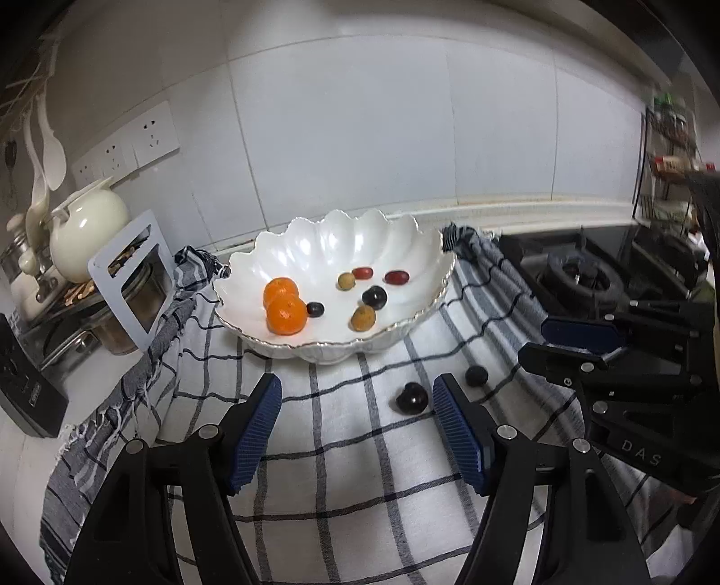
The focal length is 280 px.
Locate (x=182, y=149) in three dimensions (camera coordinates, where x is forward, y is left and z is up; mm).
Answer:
(323, 276, 247)

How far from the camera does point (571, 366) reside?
10.4cm

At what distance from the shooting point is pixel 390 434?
0.214 meters

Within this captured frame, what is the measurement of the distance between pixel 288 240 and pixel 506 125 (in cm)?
43.9

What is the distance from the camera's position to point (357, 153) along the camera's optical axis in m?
0.387

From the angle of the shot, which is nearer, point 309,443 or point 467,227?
point 309,443

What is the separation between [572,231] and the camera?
0.442m

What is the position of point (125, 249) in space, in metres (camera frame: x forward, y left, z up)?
(0.294, 0.337, 0.081)

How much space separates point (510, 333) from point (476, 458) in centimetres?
23.5

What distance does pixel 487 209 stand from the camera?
18.10 inches

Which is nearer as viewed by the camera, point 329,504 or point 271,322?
point 329,504

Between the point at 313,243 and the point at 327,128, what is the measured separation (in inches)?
7.25

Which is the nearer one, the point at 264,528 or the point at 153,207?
the point at 264,528

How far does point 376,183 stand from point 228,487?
44.7 centimetres

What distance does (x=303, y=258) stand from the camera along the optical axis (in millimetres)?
410

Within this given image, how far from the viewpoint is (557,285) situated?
0.883ft

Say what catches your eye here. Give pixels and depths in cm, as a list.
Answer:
- smaller dark fruit [476, 375]: 23.5 cm
- larger dark fruit [411, 398]: 21.7 cm
- checked cloth [351, 473]: 19.1 cm
- white scalloped bowl [315, 353]: 22.2 cm

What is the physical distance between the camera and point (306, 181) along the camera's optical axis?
40.4 cm
